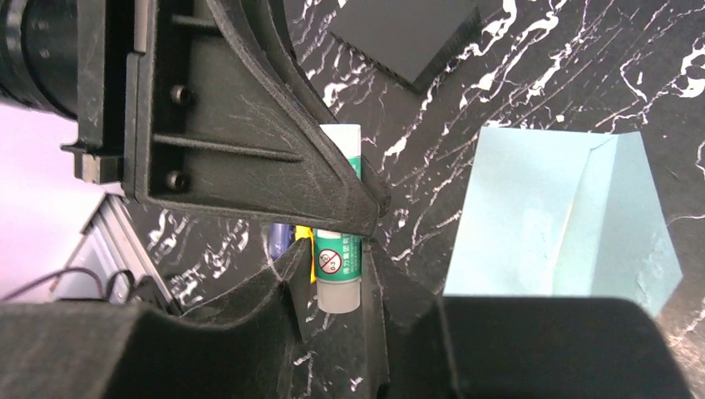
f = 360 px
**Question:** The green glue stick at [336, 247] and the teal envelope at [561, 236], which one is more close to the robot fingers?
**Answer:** the green glue stick

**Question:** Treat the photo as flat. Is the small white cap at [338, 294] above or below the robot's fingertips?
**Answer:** below

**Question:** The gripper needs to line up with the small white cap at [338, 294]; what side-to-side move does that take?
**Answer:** right 0.2cm

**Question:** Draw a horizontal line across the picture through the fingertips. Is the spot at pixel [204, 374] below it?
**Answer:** yes

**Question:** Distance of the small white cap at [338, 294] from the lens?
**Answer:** 14.3cm

